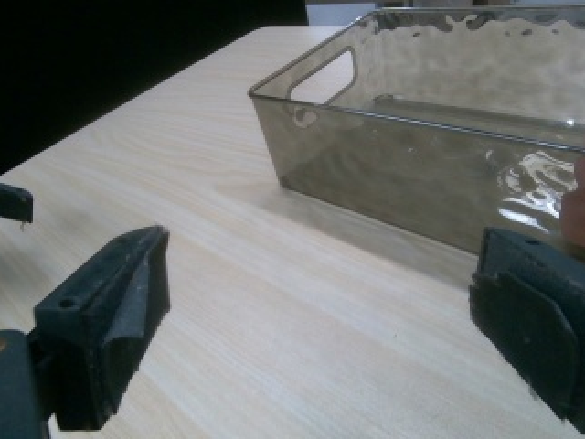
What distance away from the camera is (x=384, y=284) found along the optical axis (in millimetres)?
217

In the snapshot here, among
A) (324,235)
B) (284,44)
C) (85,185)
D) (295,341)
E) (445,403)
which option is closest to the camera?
(445,403)

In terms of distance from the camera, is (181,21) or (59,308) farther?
(181,21)

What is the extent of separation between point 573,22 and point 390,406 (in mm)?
256

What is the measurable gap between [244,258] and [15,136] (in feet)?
2.92

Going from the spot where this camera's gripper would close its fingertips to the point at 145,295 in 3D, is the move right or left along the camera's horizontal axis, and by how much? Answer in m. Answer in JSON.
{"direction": "left", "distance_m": 0.036}

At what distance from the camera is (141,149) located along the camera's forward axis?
1.350ft

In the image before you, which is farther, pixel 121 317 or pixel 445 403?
pixel 445 403

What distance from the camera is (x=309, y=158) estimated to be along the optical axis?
0.25 m

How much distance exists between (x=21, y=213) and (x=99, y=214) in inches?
2.52

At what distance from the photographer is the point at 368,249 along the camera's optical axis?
238 millimetres

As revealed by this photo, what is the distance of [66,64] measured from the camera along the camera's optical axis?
943 mm

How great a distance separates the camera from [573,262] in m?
0.08

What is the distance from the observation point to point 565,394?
6.9 centimetres

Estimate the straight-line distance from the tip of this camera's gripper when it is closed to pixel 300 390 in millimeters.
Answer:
101

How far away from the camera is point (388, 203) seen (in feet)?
0.77

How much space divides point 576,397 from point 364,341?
130 mm

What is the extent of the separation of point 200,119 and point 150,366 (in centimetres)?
29.3

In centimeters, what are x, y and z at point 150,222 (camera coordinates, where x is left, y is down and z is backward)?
(11.1, 0.2, -30.9)

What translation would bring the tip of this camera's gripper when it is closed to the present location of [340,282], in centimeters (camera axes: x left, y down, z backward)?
(-2.1, 2.9, -11.2)

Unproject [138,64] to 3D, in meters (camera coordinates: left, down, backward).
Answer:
(0.440, -0.440, -1.116)

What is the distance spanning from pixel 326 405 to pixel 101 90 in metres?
1.09

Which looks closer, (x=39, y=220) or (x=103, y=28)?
(x=39, y=220)

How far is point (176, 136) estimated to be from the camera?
41.5 centimetres

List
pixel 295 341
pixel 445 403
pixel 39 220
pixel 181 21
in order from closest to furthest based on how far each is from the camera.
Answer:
pixel 445 403, pixel 295 341, pixel 39 220, pixel 181 21

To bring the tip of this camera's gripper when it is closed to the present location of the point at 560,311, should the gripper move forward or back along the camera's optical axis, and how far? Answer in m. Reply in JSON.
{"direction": "back", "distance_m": 0.042}

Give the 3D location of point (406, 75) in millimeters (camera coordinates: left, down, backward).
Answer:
(-99, -124, -346)
